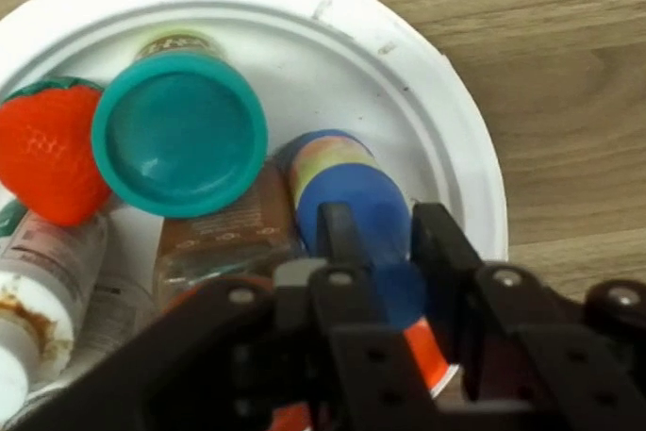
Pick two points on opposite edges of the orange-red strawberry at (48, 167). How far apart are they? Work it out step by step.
Physical size ≈ 4.3 cm
Endpoints: (41, 90), (54, 224)
Apparent size = √((54 − 41)² + (224 − 90)²) = 135 px
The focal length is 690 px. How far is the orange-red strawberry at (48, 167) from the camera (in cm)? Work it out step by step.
Distance from the camera = focal length × physical size ÷ apparent size = 690 × 4.3 ÷ 135 = 22.0 cm
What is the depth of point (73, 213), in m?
0.22
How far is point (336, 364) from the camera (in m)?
0.10
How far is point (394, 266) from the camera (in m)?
0.17
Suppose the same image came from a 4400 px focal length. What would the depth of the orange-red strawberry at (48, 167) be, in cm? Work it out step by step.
Distance from the camera = focal length × physical size ÷ apparent size = 4400 × 4.3 ÷ 135 = 140.1 cm
